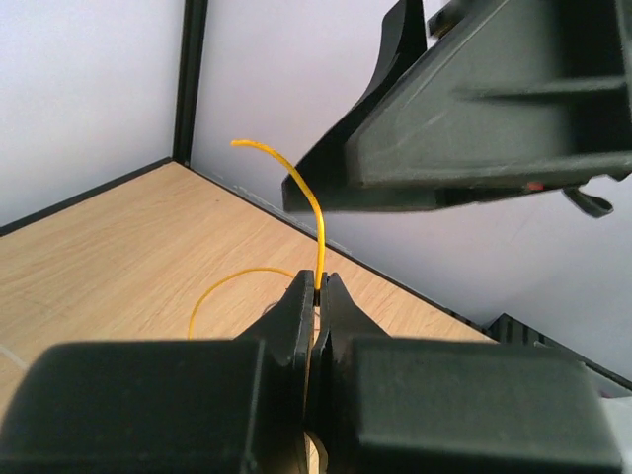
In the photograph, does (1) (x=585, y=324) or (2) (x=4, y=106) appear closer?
(2) (x=4, y=106)

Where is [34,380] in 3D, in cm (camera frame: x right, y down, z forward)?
(-2.4, 1.2, 3.3)

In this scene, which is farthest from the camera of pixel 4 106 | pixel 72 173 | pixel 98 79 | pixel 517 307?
pixel 517 307

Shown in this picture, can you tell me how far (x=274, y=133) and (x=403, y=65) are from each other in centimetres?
59.4

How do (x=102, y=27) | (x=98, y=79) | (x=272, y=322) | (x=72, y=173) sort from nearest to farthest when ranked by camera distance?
(x=272, y=322) → (x=102, y=27) → (x=98, y=79) → (x=72, y=173)

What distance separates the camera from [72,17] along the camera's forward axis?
1.664 feet

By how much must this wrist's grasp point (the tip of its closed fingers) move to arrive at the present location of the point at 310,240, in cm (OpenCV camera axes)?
(-0.4, -1.3, 56.6)

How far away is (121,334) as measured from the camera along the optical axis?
47.1 centimetres

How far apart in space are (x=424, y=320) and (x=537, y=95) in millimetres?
568

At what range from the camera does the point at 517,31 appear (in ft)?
0.372

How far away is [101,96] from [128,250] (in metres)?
0.252

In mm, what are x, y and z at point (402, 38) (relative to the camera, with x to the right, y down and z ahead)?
(37, -87, 167)

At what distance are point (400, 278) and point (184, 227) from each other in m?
0.417

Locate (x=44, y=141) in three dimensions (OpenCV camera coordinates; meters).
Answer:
(-0.398, -0.141, 0.560)

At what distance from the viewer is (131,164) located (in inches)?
29.30

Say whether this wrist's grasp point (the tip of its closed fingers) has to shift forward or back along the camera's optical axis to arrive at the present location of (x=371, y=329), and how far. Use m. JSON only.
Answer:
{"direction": "back", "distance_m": 0.063}

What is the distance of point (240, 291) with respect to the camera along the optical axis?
1.891ft

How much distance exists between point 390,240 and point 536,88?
2.066 ft

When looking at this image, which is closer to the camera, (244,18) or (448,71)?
(448,71)

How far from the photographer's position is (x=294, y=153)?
73.3cm

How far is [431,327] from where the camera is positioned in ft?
2.073

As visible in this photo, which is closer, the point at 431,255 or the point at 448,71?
the point at 448,71

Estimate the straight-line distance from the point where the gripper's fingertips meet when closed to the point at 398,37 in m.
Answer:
0.116

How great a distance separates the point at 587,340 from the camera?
663 mm

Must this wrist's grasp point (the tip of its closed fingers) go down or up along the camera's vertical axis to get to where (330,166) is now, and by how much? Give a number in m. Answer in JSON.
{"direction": "up", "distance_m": 0.045}

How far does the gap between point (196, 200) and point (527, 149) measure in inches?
26.08

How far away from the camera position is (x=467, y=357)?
33 millimetres
